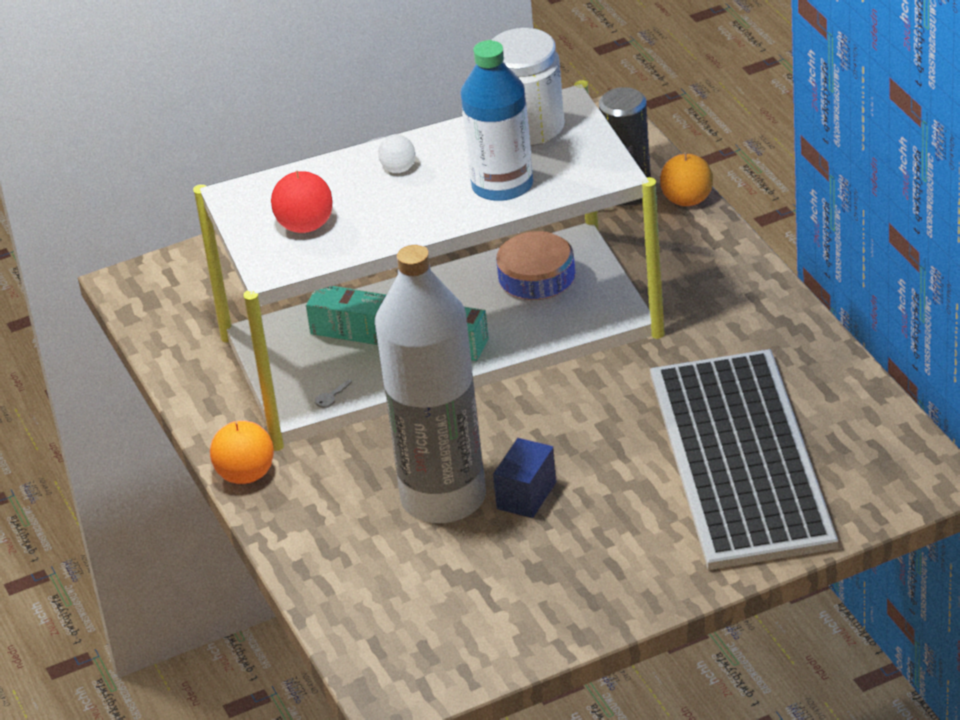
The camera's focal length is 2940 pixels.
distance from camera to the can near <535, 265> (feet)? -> about 10.4 ft
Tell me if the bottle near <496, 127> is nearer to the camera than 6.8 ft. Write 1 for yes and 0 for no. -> 0
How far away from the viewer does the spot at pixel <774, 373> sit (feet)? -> about 10.1 ft
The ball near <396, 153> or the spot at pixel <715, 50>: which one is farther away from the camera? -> the spot at pixel <715, 50>
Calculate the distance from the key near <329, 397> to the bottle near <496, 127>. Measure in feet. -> about 1.1 ft
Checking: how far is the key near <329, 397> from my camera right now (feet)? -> about 10.1 ft
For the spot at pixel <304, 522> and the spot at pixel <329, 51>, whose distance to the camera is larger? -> the spot at pixel <329, 51>
